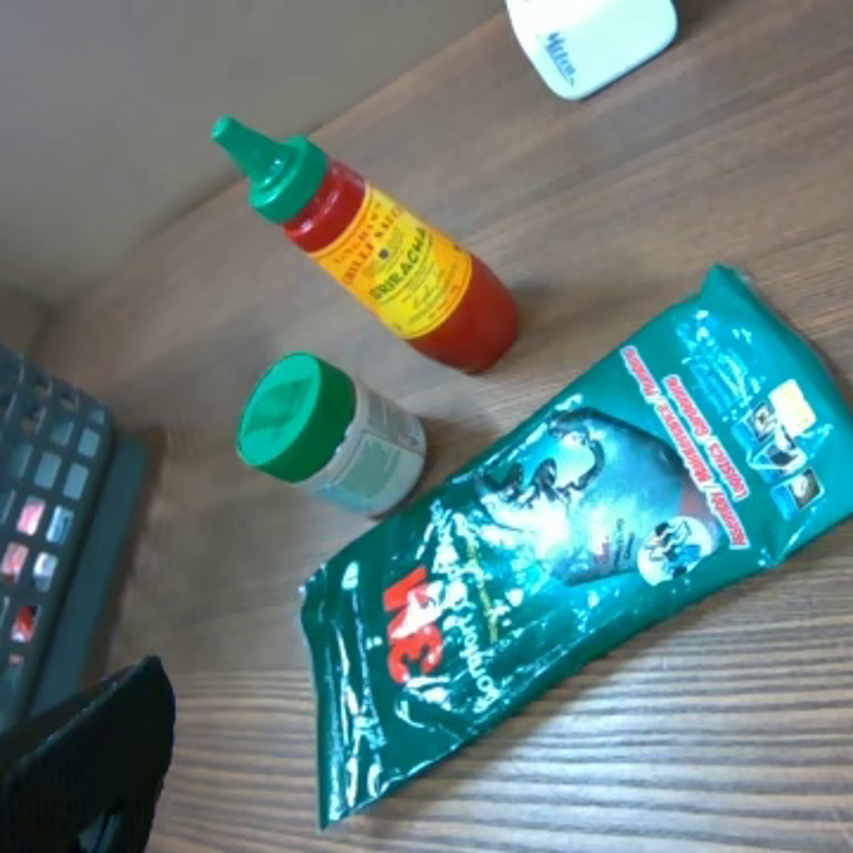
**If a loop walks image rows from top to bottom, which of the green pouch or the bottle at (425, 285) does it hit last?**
the green pouch

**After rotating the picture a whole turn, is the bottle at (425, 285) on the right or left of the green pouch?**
left

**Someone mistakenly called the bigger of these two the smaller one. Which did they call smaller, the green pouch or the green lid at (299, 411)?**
the green pouch

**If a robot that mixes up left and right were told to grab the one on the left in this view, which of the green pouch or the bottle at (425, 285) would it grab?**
the green pouch

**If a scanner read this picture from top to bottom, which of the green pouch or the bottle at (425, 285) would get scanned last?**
the green pouch

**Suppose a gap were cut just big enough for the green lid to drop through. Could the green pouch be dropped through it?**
no

